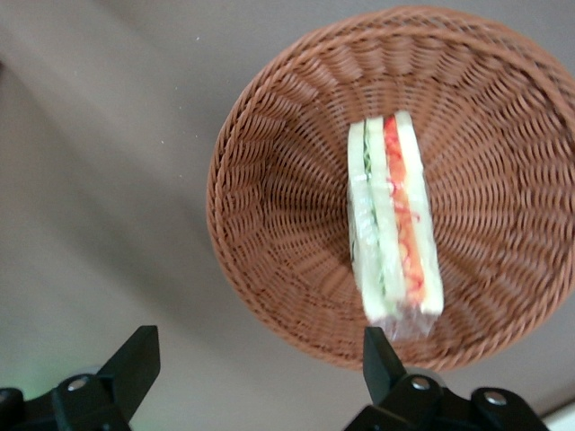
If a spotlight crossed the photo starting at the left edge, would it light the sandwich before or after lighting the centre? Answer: after
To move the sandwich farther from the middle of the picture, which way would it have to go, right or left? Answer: right
